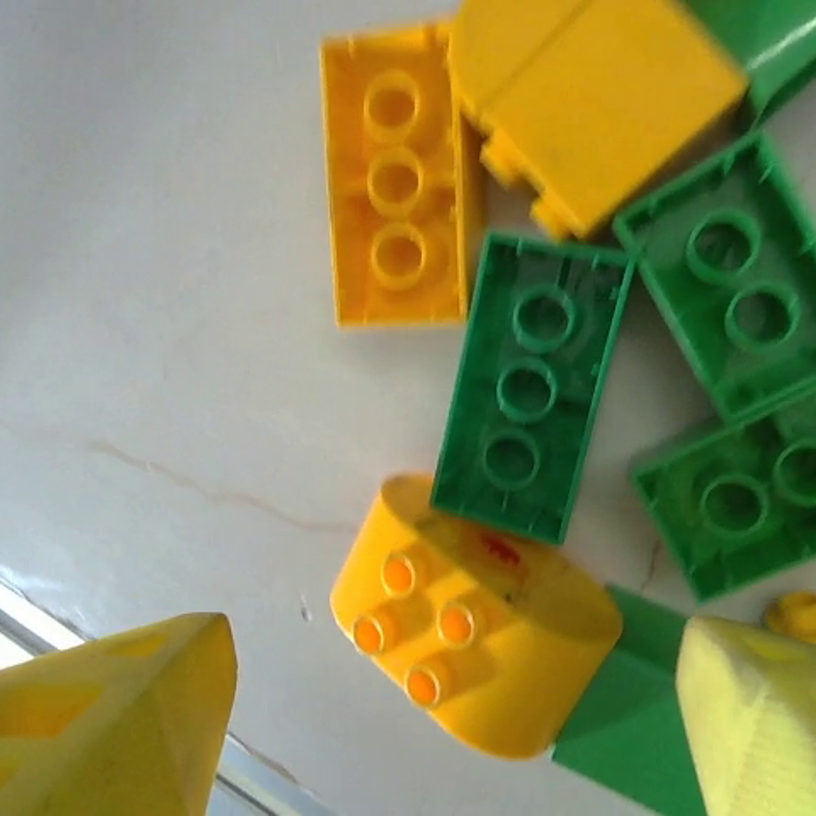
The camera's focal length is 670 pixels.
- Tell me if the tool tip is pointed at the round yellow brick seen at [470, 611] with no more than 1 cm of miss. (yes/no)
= no
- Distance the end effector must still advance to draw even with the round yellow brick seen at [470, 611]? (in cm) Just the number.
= 2.9
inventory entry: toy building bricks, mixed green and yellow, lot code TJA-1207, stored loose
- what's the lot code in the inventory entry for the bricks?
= the lot code is TJA-1207.
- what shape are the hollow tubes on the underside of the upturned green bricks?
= they're round, like little rings.
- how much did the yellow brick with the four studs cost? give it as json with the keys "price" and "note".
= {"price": null, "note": "can't tell the price from the photo"}
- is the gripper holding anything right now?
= it doesn't look like it's holding anything, since its yellow fingers are spread apart with no object clamped between them.
